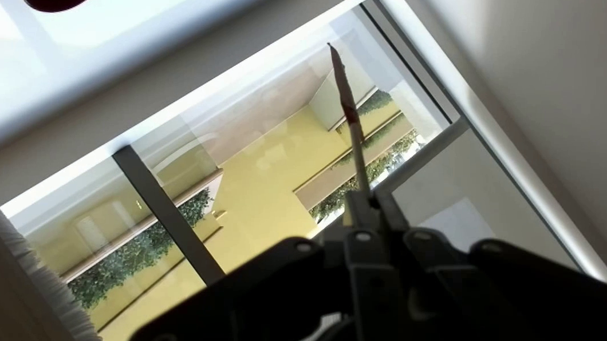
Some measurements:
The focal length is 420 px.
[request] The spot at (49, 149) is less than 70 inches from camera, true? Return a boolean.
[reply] True
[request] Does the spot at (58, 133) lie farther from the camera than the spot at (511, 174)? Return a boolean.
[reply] False
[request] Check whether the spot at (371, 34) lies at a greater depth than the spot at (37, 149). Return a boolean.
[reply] True
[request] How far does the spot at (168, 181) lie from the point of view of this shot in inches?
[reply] The spot at (168, 181) appears at a camera distance of 47 inches.
